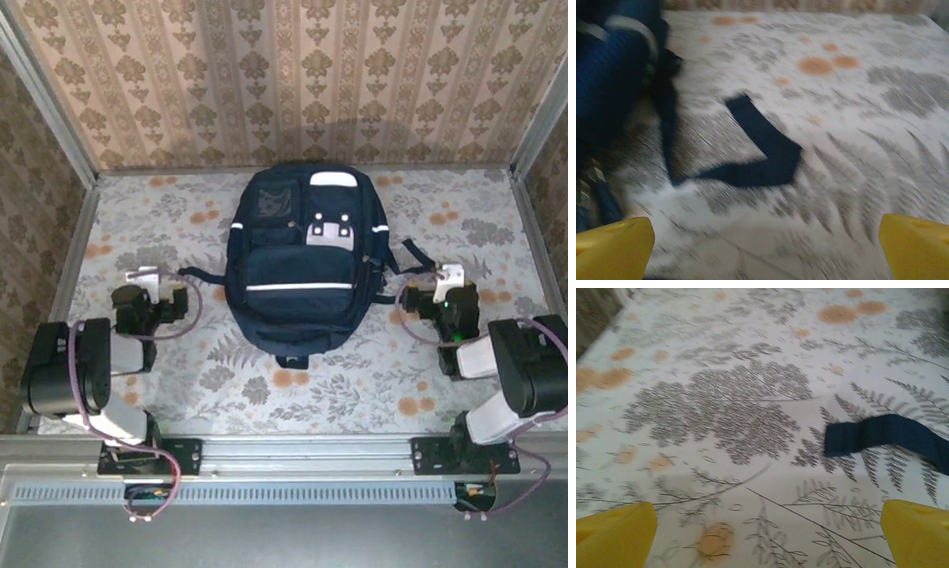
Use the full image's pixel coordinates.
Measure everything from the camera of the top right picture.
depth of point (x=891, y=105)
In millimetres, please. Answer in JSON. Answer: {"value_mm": 225}
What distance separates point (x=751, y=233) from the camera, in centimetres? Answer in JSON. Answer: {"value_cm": 14.2}
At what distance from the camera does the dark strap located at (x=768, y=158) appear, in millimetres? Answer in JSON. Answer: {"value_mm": 180}
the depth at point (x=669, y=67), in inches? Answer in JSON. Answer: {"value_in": 9.8}
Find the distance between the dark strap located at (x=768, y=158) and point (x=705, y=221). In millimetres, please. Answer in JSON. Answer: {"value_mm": 65}
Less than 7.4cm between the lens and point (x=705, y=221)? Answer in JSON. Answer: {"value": false}
